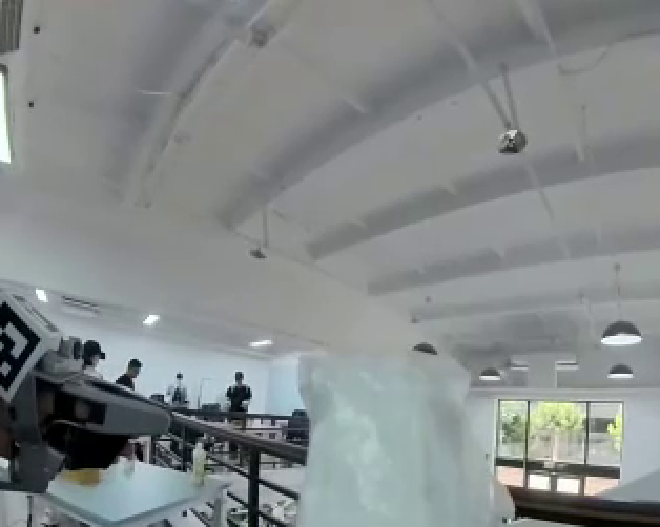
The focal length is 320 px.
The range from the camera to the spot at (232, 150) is 351.0 cm.
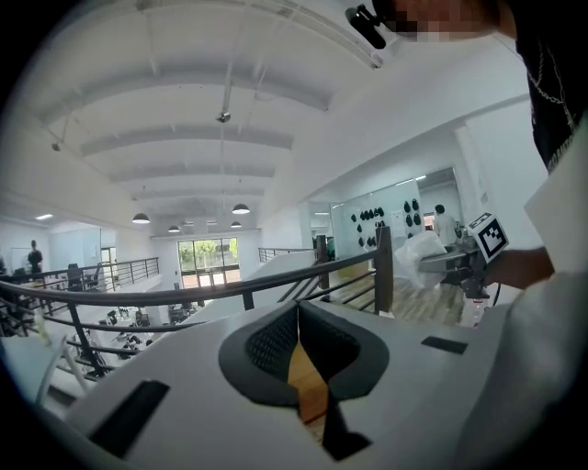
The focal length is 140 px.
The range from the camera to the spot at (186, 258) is 551.8 cm.
